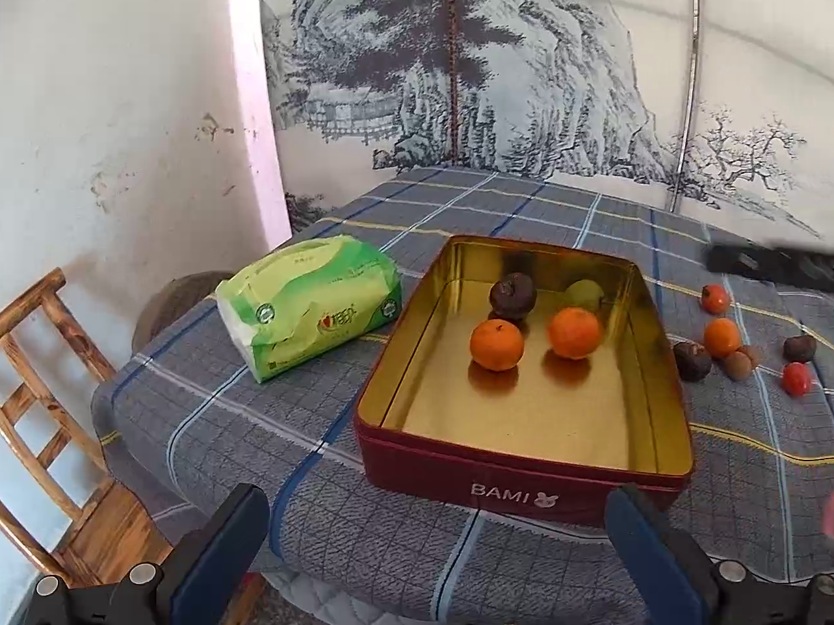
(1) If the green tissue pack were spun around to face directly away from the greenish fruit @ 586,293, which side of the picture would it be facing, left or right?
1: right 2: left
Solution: 2
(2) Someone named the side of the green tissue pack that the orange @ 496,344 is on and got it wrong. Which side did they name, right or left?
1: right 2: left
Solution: 2
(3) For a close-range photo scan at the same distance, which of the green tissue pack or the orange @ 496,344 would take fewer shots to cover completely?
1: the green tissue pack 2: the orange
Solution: 2
